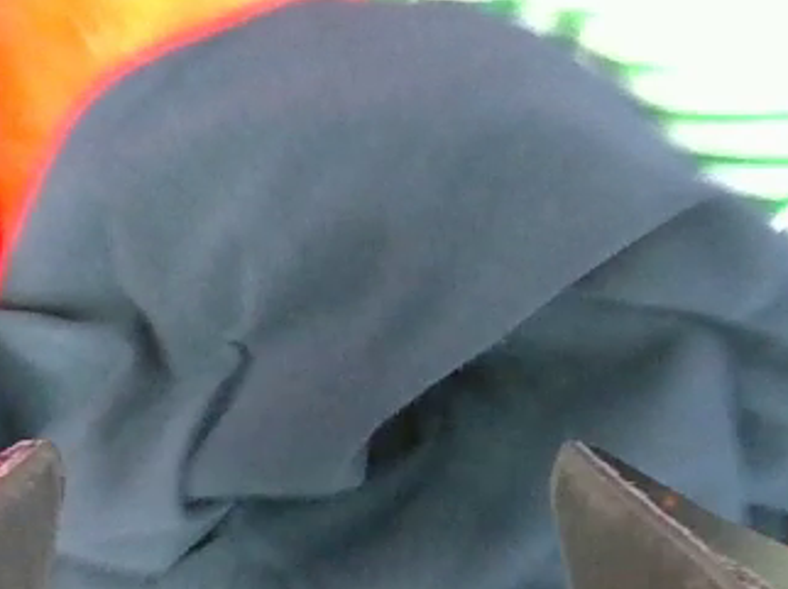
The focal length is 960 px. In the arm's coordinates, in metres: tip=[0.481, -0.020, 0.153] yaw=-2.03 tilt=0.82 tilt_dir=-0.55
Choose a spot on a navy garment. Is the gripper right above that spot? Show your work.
Navy garment: pixel (358, 255)
Spot straight below the gripper: (289, 431)
Gap right in the picture ≈ 0.013 m
Gap up in the picture ≈ 0.033 m
Picture right, in the arm's axes = (cos(yaw), sin(yaw)) = (cos(-2.03), sin(-2.03)) = (-0.443, -0.896)
Picture up, in the arm's axes = (-sin(yaw), cos(yaw)) = (0.896, -0.443)
Move = gap right × picture right + gap up × picture up = 0.013 × (-0.443, -0.896) + 0.033 × (0.896, -0.443) = (0.024, -0.026) m
Target = tip + move = (0.481, -0.020) + (0.024, -0.026) = (0.505, -0.046) m
Distance to move = √(0.024² + (-0.026)²) = 0.035 m
Lined up (within 0.02 m)? 0.035 ≥ 0.02, so no
